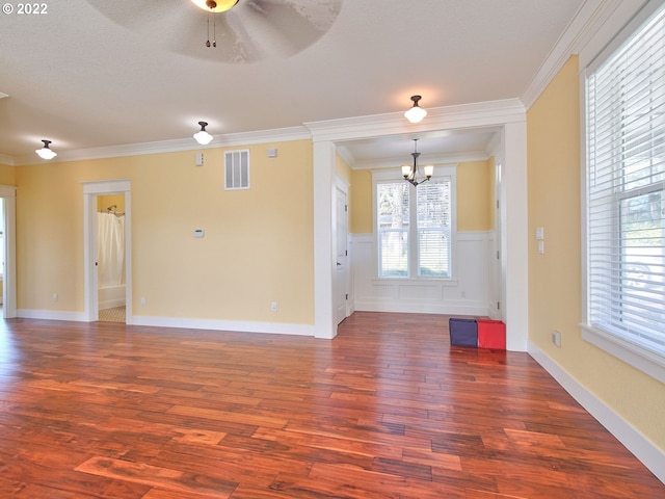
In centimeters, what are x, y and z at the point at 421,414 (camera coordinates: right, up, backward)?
(62, -115, -225)

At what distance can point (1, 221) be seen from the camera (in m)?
5.89

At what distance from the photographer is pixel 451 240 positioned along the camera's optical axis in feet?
18.7

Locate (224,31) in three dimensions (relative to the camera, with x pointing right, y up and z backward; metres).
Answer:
(-0.79, 1.60, -2.38)

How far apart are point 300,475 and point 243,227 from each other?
11.5ft

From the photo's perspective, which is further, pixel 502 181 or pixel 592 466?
pixel 502 181

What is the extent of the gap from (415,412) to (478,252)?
13.0 ft

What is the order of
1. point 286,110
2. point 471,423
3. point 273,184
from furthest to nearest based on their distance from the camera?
point 273,184, point 286,110, point 471,423

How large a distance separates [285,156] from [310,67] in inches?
67.6

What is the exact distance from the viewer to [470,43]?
97.8 inches

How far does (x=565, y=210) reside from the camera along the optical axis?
2.63 metres

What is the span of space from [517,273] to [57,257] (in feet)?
22.8

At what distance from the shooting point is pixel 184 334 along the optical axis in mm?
4484

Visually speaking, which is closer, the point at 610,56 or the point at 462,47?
the point at 610,56

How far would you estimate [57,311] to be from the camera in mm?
5492

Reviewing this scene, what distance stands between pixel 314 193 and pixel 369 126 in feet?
3.52

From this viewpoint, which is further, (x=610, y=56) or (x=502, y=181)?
(x=502, y=181)

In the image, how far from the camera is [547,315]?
3.03 metres

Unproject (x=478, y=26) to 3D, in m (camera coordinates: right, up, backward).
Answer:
(1.04, 1.58, -2.30)

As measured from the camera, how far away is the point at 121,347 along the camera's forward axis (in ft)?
12.8

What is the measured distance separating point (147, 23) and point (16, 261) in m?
5.74

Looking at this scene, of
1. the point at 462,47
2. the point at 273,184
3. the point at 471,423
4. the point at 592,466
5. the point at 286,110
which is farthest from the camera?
the point at 273,184

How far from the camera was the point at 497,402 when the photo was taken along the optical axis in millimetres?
2412
